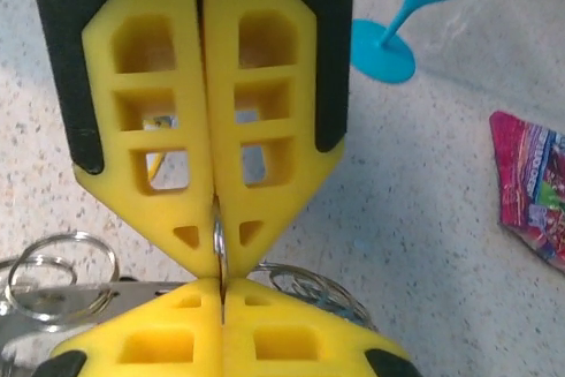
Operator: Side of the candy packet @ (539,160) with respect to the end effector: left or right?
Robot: right
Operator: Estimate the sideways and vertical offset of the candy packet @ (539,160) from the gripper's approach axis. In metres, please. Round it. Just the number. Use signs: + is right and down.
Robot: 0.23, 0.09
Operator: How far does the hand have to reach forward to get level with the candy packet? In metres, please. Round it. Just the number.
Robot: 0.22
